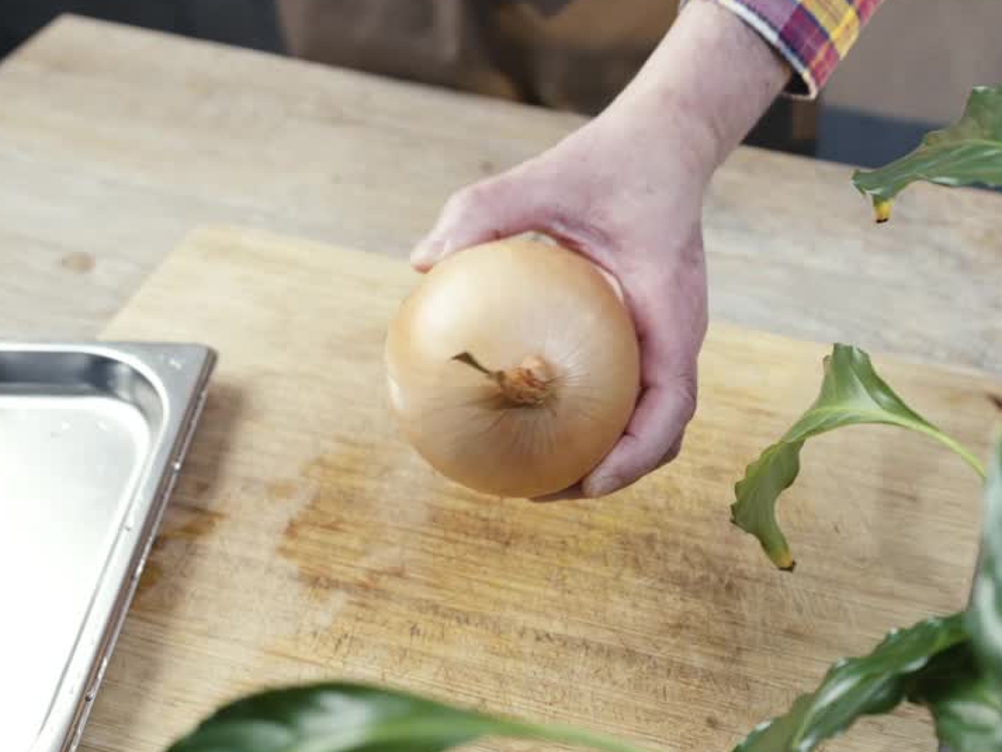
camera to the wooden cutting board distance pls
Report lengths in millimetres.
789
